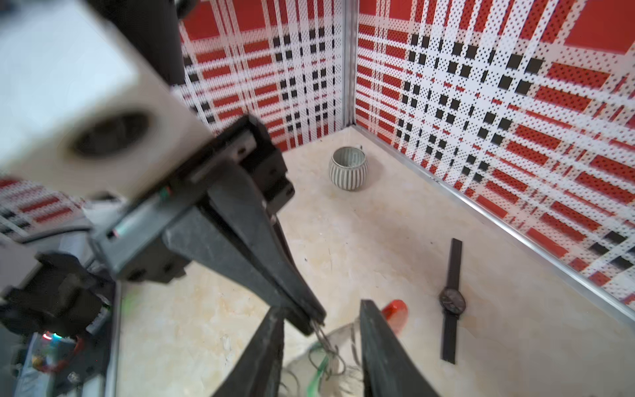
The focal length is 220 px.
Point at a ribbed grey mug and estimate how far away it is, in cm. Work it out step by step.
Location: (340, 170)
Edge pixels: (346, 146), (350, 190)
Size in pixels = sqrt((350 - 346)**2 + (190 - 146)**2) = 44 px
True size ~ 11.2 cm
Distance from the camera = focal length * true size / size in pixels = 220 * 11.2 / 44 = 56.0 cm
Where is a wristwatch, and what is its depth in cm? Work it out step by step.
Location: (450, 298)
Edge pixels: (439, 301), (465, 300)
Size in pixels = sqrt((465 - 439)**2 + (301 - 300)**2) = 26 px
True size ~ 4.2 cm
Distance from the camera = focal length * true size / size in pixels = 220 * 4.2 / 26 = 35.5 cm
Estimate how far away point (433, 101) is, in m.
0.556
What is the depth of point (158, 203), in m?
0.109
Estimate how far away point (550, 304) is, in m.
0.370
